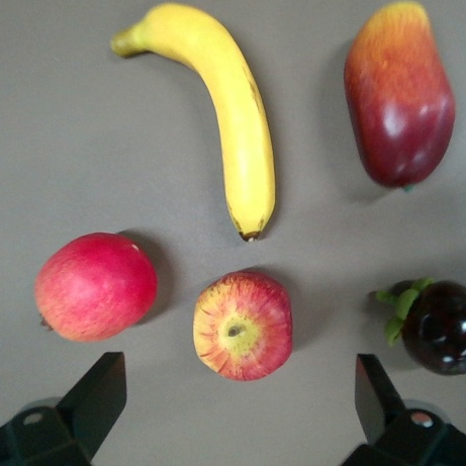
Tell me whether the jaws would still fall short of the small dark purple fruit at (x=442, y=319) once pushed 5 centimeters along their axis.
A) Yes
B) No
A
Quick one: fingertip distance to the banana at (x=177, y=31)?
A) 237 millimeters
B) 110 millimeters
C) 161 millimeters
A
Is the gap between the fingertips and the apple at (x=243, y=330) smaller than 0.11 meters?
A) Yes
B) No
A
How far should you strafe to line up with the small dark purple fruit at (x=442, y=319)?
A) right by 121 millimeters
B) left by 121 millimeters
A
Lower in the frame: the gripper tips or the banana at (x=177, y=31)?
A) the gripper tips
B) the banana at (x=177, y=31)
A
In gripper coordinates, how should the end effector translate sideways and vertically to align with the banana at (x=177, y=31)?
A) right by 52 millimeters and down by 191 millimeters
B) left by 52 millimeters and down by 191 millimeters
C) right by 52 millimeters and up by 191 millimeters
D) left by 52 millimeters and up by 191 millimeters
D
